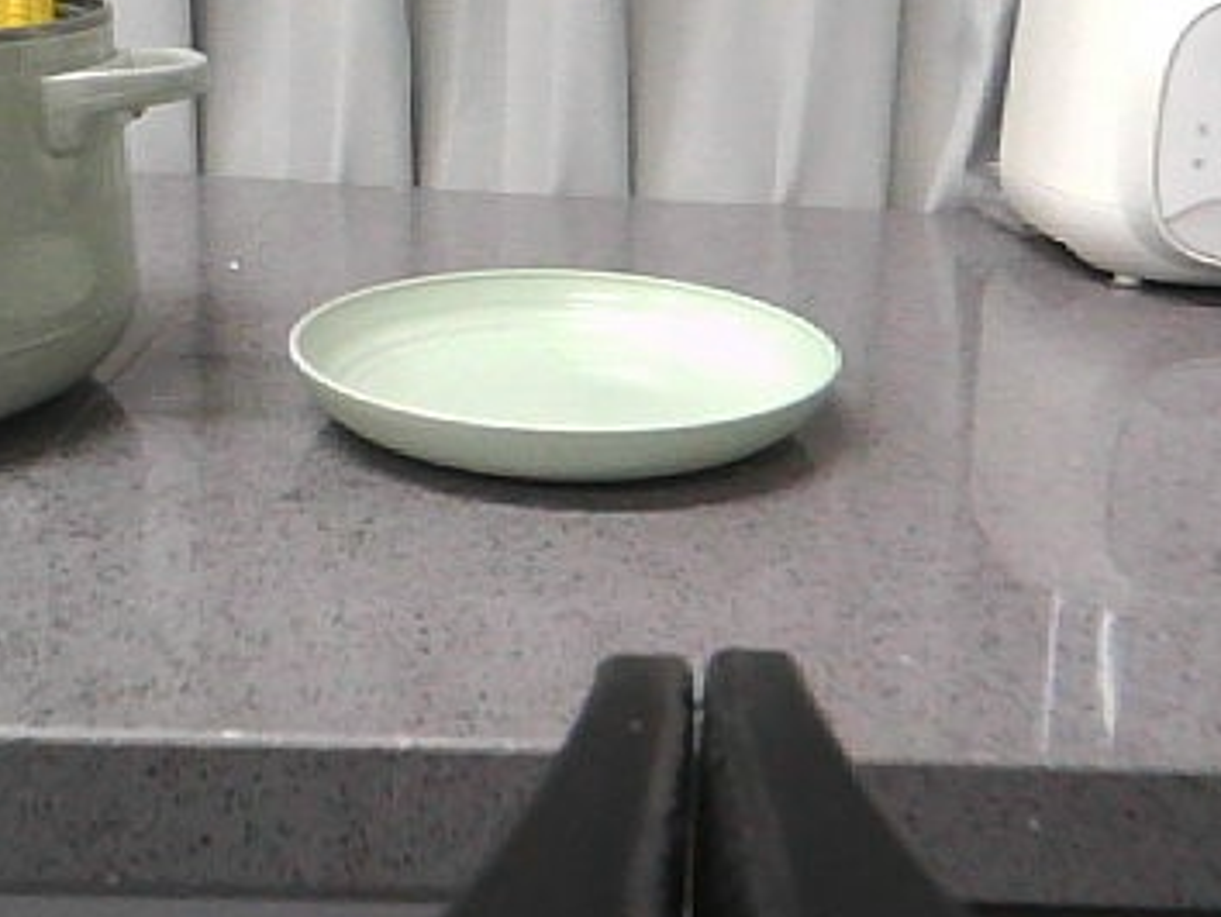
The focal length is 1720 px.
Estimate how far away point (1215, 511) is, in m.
0.576
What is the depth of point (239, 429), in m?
0.595
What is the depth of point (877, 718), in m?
0.428
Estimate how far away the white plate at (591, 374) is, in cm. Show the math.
True size ≈ 18.8 cm
Opposite edges: (305, 374), (836, 374)
Apparent size = 836 − 305 = 531 px
Distance = focal length × true size / apparent size = 1720 × 18.8 / 531 = 60.9 cm
